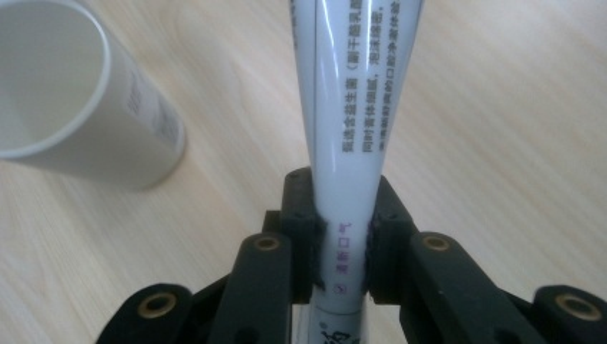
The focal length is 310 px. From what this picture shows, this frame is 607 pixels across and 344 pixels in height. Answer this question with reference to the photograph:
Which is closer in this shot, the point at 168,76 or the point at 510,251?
the point at 510,251

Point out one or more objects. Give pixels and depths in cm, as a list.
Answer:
- white toothpaste tube [358, 136]: 6.7 cm
- white cup [68, 108]: 18.8 cm

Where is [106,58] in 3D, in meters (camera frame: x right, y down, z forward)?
(-0.085, -0.049, 0.134)

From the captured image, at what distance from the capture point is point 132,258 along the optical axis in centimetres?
20.9

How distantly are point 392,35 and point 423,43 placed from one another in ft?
0.66

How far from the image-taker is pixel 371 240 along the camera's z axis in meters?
0.08

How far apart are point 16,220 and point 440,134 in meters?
0.30

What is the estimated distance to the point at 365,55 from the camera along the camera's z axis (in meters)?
0.06

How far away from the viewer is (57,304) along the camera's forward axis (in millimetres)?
205

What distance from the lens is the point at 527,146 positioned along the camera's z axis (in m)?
0.21

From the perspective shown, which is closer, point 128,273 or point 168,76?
point 128,273

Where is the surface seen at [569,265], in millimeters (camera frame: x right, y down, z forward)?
(170, 60, 197)

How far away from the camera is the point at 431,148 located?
21.7 centimetres

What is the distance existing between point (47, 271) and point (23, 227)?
0.04 metres

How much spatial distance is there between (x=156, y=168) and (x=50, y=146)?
8.0 cm

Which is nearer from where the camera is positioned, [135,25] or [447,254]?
[447,254]

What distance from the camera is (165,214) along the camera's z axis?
21.4cm

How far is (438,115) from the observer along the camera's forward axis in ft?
0.73
